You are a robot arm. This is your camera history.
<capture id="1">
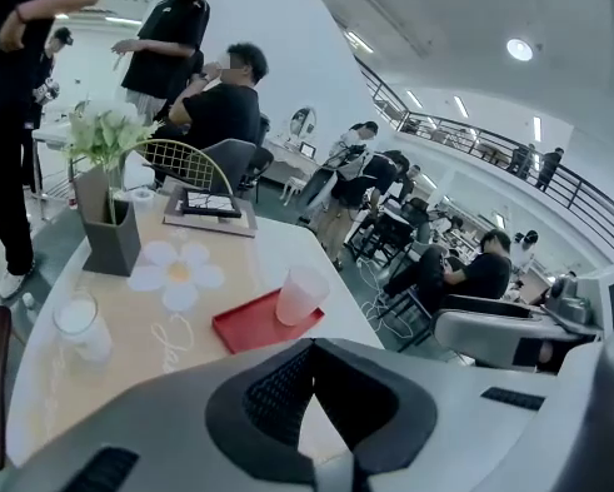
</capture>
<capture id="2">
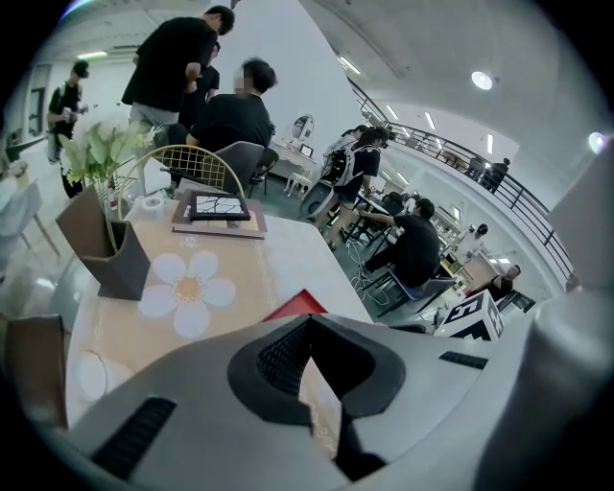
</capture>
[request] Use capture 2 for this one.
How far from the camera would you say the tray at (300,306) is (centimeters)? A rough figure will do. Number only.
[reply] 29
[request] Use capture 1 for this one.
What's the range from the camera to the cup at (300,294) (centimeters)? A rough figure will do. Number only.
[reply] 29
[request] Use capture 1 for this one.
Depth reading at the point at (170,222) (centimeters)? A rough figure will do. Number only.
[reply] 39
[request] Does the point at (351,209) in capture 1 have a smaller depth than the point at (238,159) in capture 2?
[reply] no
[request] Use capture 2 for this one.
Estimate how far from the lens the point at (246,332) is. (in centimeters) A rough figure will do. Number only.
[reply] 7
